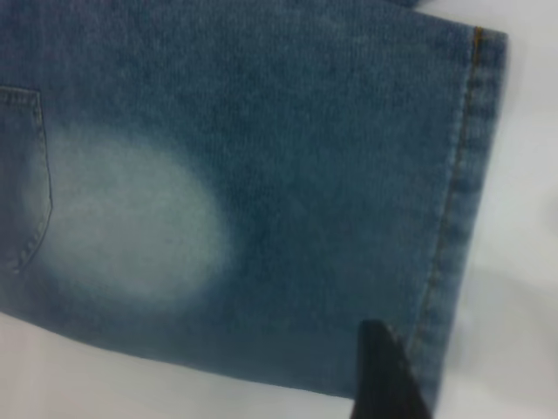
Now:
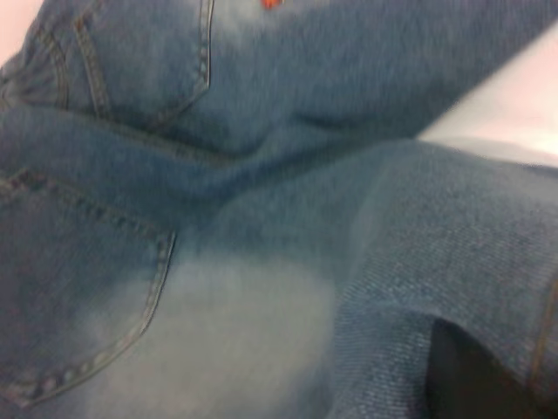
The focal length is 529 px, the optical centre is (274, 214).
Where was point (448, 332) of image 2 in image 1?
on the gripper
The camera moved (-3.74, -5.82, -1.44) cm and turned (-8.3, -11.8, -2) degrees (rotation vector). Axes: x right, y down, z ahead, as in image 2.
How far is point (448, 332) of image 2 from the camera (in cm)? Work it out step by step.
Match in image 1: it moves with the camera, so can't triangulate
Depth by eye ≈ 10.7 cm
